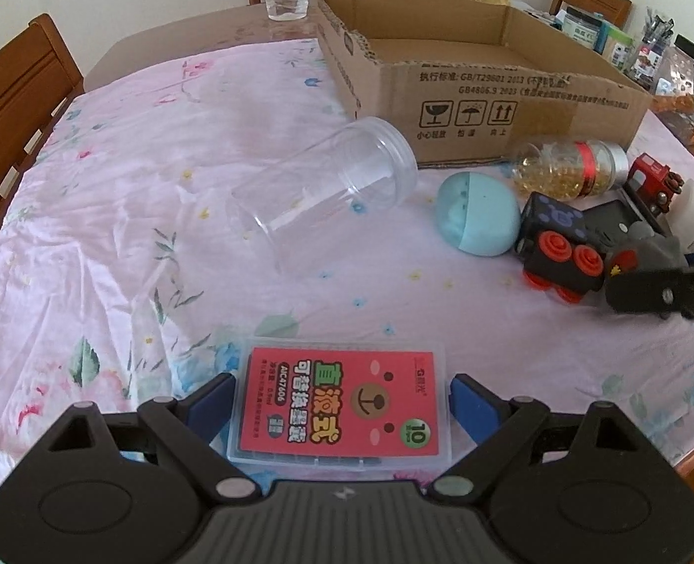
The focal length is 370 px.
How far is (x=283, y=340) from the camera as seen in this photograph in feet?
0.515

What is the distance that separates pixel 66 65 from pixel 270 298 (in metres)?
0.557

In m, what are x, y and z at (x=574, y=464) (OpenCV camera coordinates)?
(0.045, 0.036, 0.057)

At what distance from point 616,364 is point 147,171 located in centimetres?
31.9

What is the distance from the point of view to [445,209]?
0.628 feet

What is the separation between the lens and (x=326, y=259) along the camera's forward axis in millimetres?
190

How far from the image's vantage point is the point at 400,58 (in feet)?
1.065

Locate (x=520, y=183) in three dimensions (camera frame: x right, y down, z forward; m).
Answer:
(0.114, -0.065, 0.220)

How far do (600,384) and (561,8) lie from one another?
5.328 feet

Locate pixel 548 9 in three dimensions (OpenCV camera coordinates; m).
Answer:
(0.895, -1.221, 1.125)

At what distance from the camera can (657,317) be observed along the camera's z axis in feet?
0.561

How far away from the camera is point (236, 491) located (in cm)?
5.7

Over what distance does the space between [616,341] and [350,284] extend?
5.97 inches

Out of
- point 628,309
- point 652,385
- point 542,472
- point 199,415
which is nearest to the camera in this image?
point 542,472

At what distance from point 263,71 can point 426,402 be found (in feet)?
1.099

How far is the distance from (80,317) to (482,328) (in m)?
0.211

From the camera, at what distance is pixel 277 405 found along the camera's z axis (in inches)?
5.31

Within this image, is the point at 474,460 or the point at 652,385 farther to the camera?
the point at 652,385

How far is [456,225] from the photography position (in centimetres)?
18.5

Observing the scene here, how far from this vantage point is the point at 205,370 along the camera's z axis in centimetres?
15.2

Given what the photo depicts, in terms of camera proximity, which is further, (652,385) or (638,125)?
(638,125)

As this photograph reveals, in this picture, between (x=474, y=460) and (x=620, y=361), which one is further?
(x=620, y=361)

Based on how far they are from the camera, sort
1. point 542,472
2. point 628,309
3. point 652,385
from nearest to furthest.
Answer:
1. point 542,472
2. point 628,309
3. point 652,385
